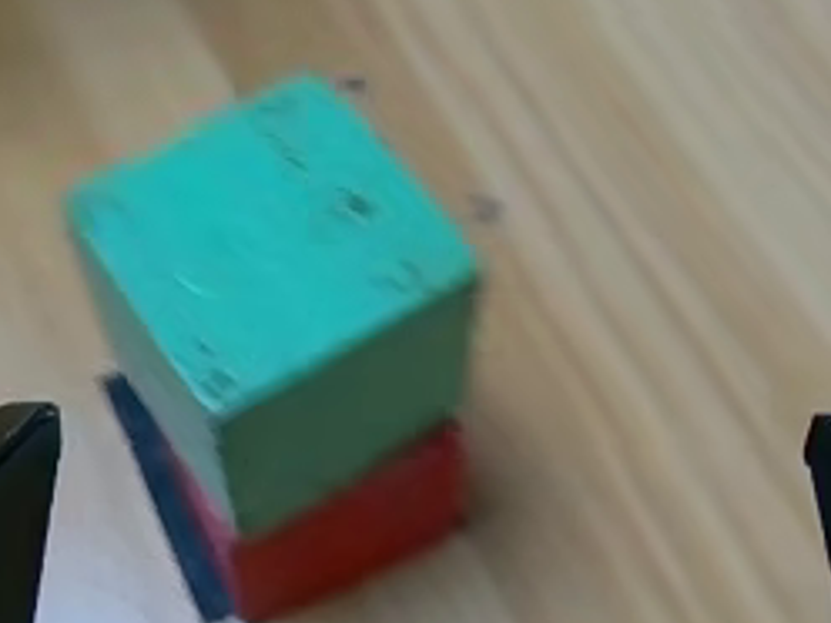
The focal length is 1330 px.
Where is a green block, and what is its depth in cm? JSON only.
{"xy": [279, 276], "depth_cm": 17.1}
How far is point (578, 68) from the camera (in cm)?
28.6
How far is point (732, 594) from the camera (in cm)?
22.6
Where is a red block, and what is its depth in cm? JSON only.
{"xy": [403, 507], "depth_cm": 21.1}
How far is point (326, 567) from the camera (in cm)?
21.8
